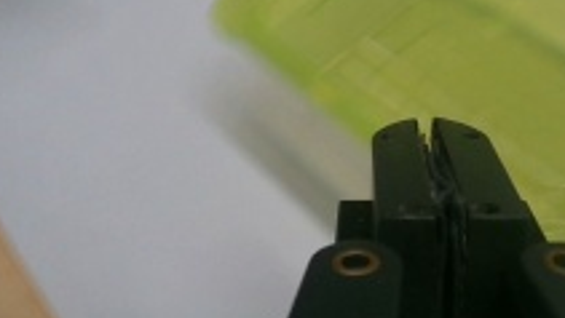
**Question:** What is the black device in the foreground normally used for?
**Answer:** Gripping and holding objects

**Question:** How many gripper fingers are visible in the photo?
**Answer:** There are two gripper fingers visible.

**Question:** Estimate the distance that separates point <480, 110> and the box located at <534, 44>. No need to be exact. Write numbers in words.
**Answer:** Thirty-eight millimetres.

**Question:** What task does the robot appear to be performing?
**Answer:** Possibly reaching toward a container

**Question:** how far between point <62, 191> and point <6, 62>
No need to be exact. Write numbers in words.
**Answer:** Eighty-three millimetres.

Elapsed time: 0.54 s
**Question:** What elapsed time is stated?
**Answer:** The stated elapsed time is 0.54 s.

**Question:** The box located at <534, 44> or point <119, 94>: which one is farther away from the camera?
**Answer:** Point <119, 94>.

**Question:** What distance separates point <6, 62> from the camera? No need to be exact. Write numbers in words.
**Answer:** Two hundred eighty-three millimetres.

